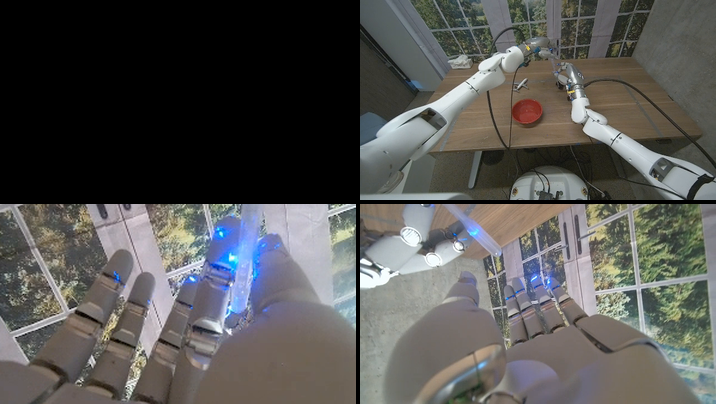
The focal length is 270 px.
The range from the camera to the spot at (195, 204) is 548 mm.
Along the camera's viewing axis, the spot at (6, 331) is 540 mm out.
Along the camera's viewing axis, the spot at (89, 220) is 515 mm out.
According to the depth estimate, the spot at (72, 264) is 530 mm from the camera.
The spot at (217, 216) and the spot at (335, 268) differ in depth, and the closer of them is the spot at (217, 216).
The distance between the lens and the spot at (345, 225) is 624 mm.
